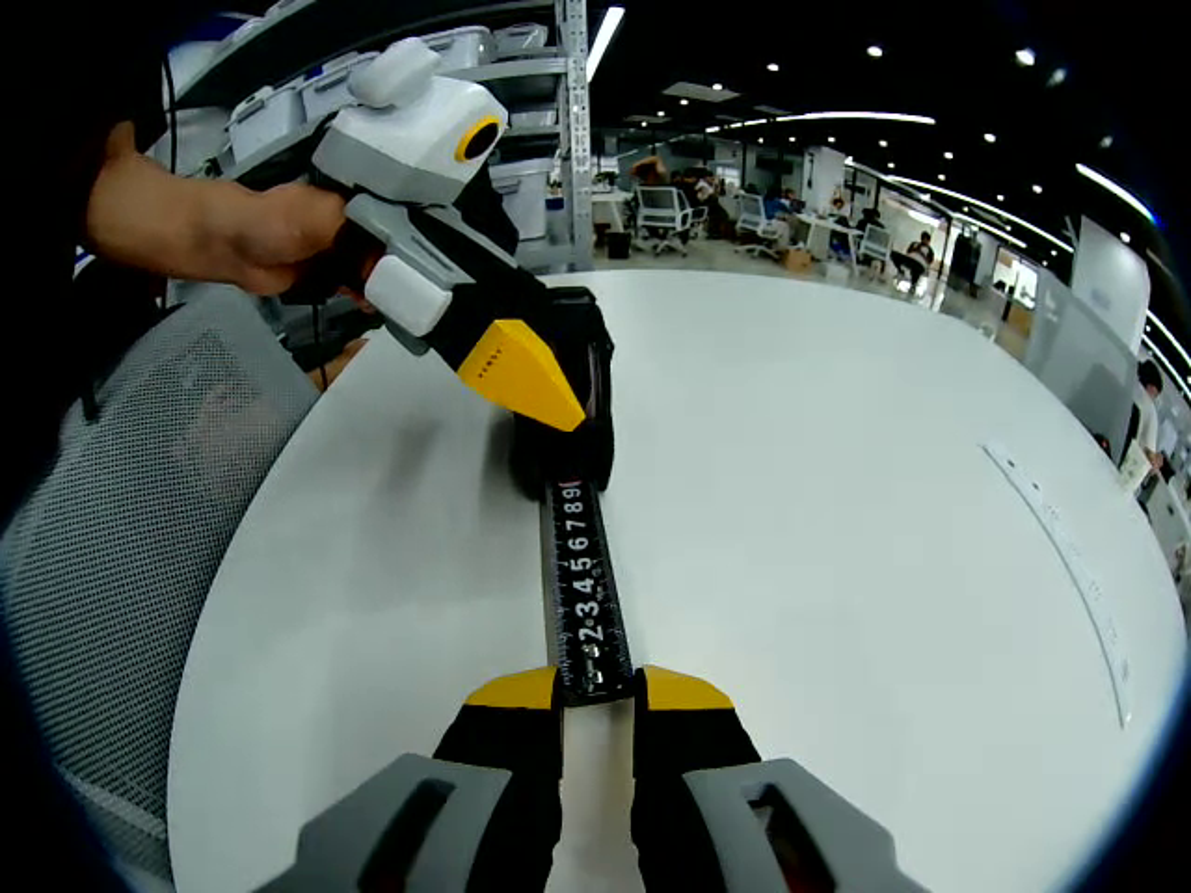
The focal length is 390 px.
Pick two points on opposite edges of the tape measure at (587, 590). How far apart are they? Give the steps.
Real size ≈ 2.3 cm
Edge pixels: (551, 598), (615, 585)
Size in the image = √((615 - 551)² + (598 - 585)²) = 65 px
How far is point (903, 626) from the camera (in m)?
0.122
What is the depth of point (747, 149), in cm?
375.4
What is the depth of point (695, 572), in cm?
15.5
